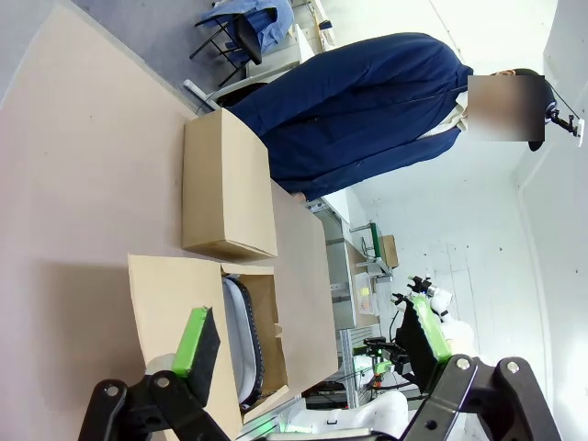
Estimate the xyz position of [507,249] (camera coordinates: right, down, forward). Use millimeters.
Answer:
(2311, 261, 3099)

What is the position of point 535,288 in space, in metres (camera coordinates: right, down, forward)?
(2.570, 0.669, 2.864)

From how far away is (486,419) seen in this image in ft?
0.28

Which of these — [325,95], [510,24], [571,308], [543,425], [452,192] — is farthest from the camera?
[452,192]

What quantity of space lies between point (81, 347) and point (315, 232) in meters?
1.00

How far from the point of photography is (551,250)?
2.65 meters

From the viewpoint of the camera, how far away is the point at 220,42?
238.3 cm

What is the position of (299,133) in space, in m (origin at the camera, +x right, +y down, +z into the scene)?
(0.013, -0.248, 0.880)

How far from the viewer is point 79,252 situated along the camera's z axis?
1.098 ft

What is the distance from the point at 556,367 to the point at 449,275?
64.39 inches

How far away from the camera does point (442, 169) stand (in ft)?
11.04

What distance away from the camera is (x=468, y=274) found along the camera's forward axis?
320.6 centimetres

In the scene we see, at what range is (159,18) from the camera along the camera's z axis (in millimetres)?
1665

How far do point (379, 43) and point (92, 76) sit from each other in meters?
0.64

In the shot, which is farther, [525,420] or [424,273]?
[424,273]

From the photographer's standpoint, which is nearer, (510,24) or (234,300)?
(234,300)

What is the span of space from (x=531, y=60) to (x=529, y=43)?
0.597 feet

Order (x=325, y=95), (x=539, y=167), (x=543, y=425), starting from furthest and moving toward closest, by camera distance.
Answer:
(x=539, y=167), (x=325, y=95), (x=543, y=425)

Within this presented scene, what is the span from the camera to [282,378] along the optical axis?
1.947 feet

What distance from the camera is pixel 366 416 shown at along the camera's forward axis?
35.47 inches

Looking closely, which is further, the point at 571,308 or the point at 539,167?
the point at 539,167

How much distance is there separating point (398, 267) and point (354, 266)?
1528mm

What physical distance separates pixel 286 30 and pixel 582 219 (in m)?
2.92
